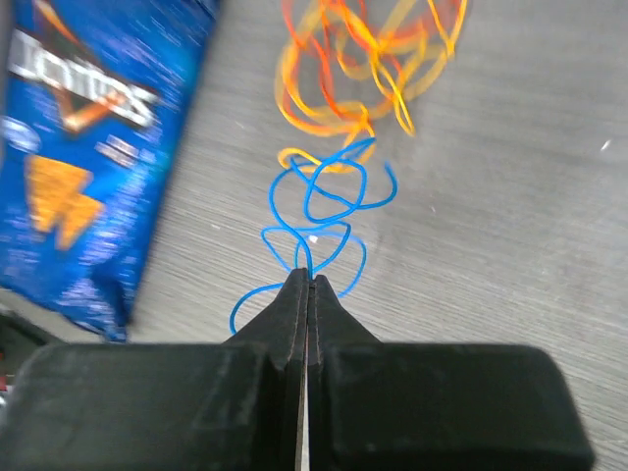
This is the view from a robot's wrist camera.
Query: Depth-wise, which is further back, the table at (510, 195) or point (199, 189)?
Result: point (199, 189)
